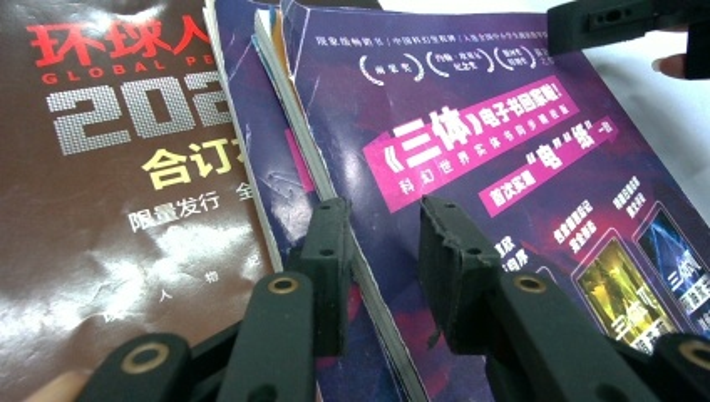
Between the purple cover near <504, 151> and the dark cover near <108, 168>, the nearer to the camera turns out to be the dark cover.
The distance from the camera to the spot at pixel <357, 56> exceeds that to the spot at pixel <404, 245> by 2.8cm.
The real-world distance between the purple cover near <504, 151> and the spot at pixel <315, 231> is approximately 10.1cm.
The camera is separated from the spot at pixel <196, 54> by 13.6cm.
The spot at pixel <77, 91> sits 11.5cm from the camera.
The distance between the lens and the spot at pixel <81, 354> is 9.0cm.
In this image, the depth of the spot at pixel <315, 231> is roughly 8.1cm.
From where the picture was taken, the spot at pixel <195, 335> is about 9.9cm away.
